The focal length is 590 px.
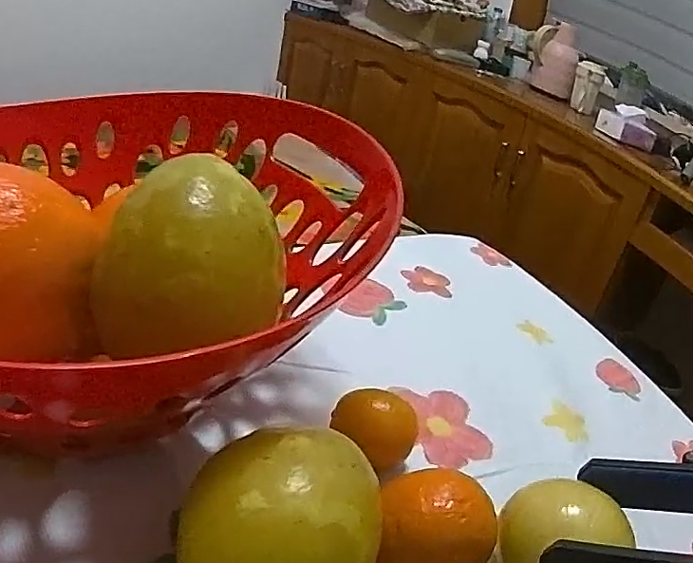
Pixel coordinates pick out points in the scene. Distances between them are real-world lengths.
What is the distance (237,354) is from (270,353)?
17 mm

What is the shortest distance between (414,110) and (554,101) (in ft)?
1.432

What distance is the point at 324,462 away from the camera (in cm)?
14.8

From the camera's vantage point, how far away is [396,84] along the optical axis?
5.920ft

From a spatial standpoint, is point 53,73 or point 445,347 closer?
point 445,347

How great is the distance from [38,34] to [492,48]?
1.465 meters

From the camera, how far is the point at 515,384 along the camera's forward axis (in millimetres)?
309

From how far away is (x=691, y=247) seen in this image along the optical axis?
1.197 metres

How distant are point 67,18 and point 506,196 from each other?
4.868 ft

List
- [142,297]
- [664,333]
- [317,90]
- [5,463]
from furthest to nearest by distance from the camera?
1. [317,90]
2. [664,333]
3. [5,463]
4. [142,297]

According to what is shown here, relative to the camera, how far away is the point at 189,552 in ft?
0.437

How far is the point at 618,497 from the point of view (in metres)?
0.196

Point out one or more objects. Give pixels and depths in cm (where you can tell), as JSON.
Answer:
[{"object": "yellow fruit", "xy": [558, 532], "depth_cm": 17.1}, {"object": "red basket", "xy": [349, 214]}, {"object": "sideboard", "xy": [511, 152], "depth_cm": 151.5}]

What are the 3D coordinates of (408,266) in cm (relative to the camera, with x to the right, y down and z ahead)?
(4.2, -1.1, 39.1)

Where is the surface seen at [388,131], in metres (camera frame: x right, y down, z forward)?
(0.151, -0.494, 1.879)

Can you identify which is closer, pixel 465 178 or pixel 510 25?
pixel 465 178

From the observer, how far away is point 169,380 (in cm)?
13.0

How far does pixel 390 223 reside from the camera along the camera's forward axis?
0.194 m
